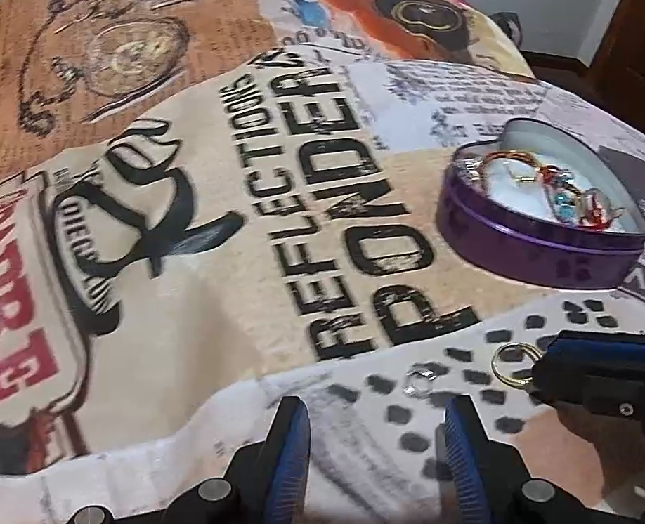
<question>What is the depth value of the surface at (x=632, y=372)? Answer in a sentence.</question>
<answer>In camera coordinates, the surface at (x=632, y=372) has a depth of 102 millimeters.</answer>
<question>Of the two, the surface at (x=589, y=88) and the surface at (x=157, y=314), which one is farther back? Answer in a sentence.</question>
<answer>Ranking the surface at (x=589, y=88) and the surface at (x=157, y=314) by depth, the farther comes out as the surface at (x=589, y=88).</answer>
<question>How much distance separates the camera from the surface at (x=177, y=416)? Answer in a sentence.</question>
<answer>Seen from the camera, the surface at (x=177, y=416) lies at a depth of 135 millimeters.</answer>
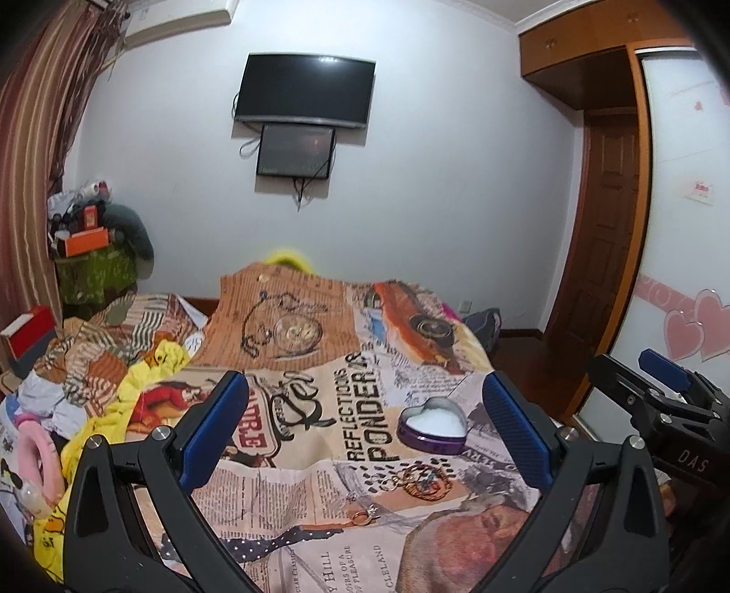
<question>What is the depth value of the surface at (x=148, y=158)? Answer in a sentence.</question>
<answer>In camera coordinates, the surface at (x=148, y=158) has a depth of 1139 millimeters.</answer>
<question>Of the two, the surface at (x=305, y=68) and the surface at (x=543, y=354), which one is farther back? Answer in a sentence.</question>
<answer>Ranking the surface at (x=305, y=68) and the surface at (x=543, y=354) by depth, the farther comes out as the surface at (x=543, y=354).</answer>
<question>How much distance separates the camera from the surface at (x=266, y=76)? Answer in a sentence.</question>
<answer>Seen from the camera, the surface at (x=266, y=76) lies at a depth of 1080 millimeters.</answer>
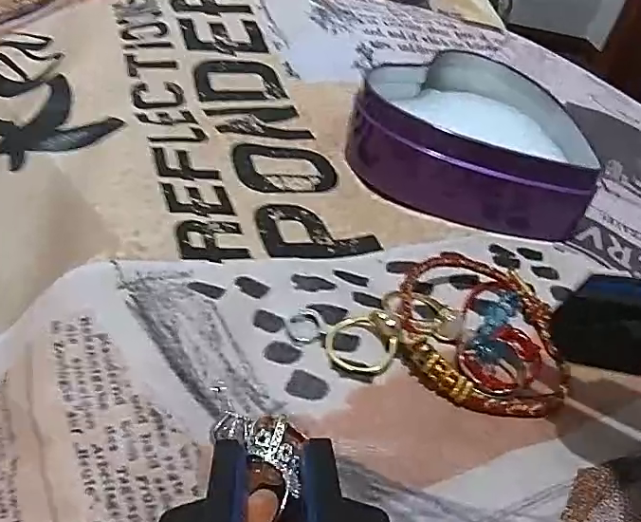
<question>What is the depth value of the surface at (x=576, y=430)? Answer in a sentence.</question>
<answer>In camera coordinates, the surface at (x=576, y=430) has a depth of 144 millimeters.</answer>
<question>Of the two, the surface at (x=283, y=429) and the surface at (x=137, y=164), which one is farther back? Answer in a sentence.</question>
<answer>Ranking the surface at (x=283, y=429) and the surface at (x=137, y=164) by depth, the farther comes out as the surface at (x=137, y=164).</answer>
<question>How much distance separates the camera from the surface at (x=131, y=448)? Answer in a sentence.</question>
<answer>Seen from the camera, the surface at (x=131, y=448) lies at a depth of 119 millimeters.</answer>
